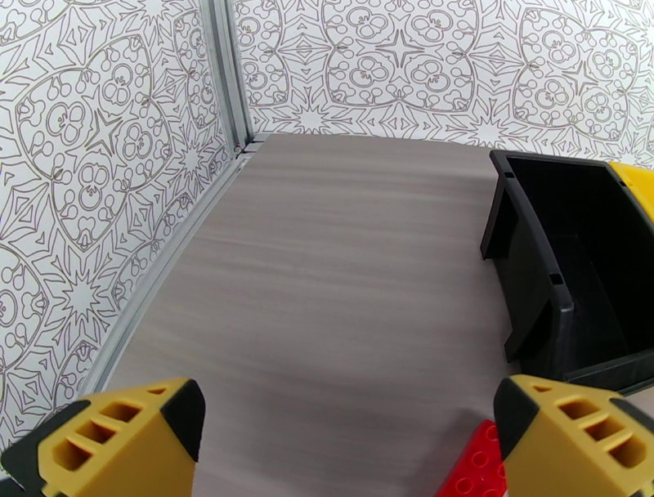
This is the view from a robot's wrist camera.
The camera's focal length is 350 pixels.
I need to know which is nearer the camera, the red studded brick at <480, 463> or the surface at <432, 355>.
the red studded brick at <480, 463>

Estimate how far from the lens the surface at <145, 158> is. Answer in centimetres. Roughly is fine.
32 centimetres

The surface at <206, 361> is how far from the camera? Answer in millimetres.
207 millimetres

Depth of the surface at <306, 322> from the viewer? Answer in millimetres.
230 millimetres

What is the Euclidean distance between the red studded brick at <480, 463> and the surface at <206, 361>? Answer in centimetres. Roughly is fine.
18 centimetres

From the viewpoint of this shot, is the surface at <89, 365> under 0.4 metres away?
yes

